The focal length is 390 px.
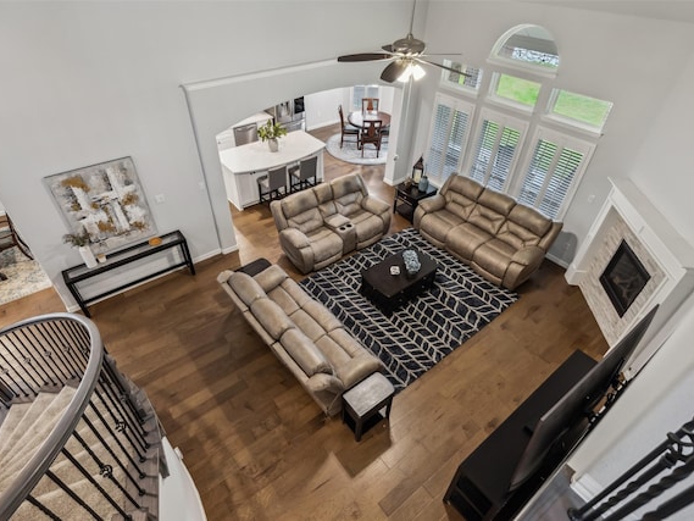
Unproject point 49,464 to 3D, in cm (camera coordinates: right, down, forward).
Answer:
(-126, 86, 162)

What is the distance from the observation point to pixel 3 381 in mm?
3903

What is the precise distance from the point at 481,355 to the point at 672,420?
365 cm

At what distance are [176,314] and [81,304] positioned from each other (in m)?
1.35

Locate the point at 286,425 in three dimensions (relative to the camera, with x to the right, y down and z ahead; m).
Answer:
(-0.71, 1.91, 4.54)

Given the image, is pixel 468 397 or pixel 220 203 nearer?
pixel 468 397

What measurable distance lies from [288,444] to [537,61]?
262 inches

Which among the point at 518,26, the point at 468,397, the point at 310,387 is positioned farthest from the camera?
the point at 518,26

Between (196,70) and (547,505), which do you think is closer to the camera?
(547,505)

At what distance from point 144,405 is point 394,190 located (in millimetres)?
7193

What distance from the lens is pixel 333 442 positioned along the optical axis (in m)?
4.41

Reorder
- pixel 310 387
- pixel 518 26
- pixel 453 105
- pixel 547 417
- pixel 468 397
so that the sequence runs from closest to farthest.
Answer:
pixel 547 417
pixel 310 387
pixel 468 397
pixel 518 26
pixel 453 105

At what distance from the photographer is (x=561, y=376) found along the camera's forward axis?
13.3 feet

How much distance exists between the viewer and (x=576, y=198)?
21.0 ft

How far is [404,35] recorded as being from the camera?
7153mm

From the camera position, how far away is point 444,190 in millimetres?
7595

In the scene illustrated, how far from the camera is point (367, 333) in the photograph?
565 centimetres

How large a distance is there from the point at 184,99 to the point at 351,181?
10.6 feet

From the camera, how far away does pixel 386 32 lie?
6867mm

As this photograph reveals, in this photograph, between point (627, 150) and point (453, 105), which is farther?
point (453, 105)

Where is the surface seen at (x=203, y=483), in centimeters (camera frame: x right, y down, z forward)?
(-150, 232, 403)

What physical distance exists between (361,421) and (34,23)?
5376 mm

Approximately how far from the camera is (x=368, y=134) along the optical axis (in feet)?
33.4
